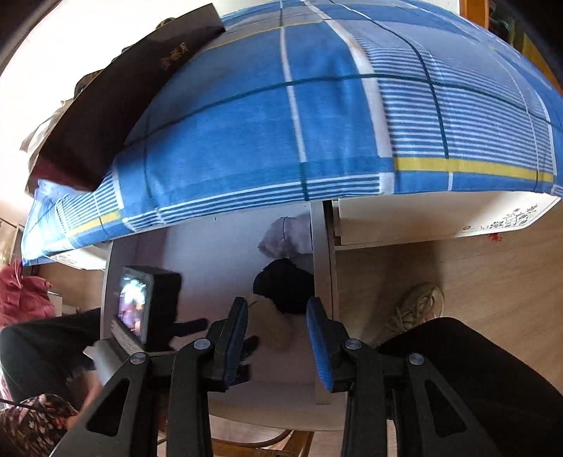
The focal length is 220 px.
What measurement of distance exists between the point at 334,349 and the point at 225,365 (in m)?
0.042

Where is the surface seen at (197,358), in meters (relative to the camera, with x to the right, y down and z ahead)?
(-0.027, 0.040, 0.064)

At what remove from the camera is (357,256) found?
0.449 m

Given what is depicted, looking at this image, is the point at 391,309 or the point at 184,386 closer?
the point at 184,386

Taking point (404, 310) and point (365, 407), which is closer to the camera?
point (365, 407)

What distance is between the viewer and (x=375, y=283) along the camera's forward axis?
0.419 m

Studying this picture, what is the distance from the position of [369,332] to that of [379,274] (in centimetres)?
12.3

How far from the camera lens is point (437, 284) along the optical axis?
0.372m

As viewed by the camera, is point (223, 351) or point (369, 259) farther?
point (369, 259)

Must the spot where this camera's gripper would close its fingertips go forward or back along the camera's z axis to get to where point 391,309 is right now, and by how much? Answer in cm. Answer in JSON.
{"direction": "forward", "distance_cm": 26.0}

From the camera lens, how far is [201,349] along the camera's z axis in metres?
0.068

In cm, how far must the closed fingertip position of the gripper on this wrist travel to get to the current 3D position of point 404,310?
34.4

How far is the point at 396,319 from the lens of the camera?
0.351m

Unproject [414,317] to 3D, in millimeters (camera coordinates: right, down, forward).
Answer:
(256, 141, 330)

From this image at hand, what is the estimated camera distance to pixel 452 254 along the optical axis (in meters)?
0.382

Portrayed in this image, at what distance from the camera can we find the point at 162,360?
2.48 inches

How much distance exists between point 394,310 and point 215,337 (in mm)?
420

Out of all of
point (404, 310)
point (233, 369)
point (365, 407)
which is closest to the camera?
point (365, 407)

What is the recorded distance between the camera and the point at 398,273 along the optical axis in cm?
41.1

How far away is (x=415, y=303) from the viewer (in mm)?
348

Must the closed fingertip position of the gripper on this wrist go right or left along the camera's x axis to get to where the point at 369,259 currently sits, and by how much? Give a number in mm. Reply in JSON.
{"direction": "right", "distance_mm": 197}

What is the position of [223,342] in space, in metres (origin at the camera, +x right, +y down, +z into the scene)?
(-0.020, 0.038, 0.075)

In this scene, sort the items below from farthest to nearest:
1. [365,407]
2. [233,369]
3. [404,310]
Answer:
[404,310] → [233,369] → [365,407]

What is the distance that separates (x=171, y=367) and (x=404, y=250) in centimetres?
48.1

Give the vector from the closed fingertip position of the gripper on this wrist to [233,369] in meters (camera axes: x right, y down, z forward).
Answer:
(-0.017, 0.010, -0.060)

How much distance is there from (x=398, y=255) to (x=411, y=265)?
3.9cm

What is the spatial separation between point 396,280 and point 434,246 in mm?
128
